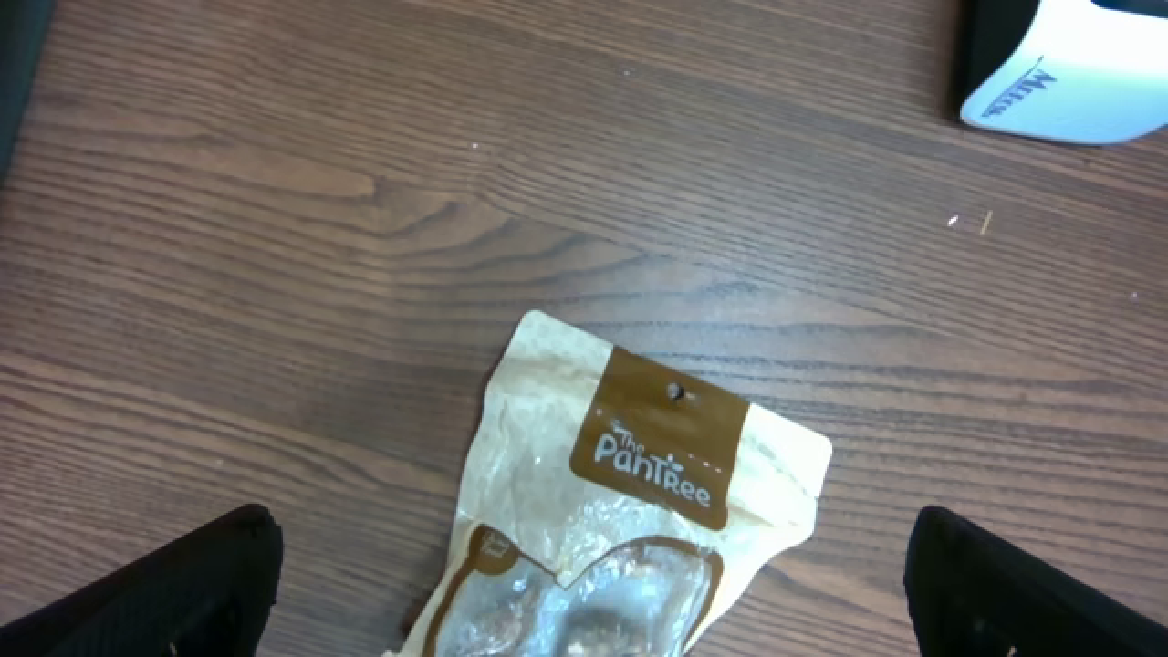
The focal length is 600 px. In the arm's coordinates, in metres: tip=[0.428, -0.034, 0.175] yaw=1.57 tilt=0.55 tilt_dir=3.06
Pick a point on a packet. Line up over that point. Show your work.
Packet: at (639, 491)
Spot straight below the gripper: (566, 438)
Gap right in the picture ≈ 0.033 m
Gap up in the picture ≈ -0.023 m
Picture right, in the arm's axes = (cos(yaw), sin(yaw)) = (cos(1.57), sin(1.57)) = (0.001, 1.000)
Picture up, in the arm's axes = (-sin(yaw), cos(yaw)) = (-1.000, 0.001)
Move = gap right · picture right + gap up · picture up = 0.033 · (0.001, 1.000) + (-0.023) · (-1.000, 0.001) = (0.023, 0.033) m
Target = tip + move = (0.428, -0.034) + (0.023, 0.033) = (0.451, -0.001) m
Distance to move = √(0.023² + 0.033²) = 0.040 m
Lined up before the move (within 0.02 m)? 0.040 ≥ 0.02, so no
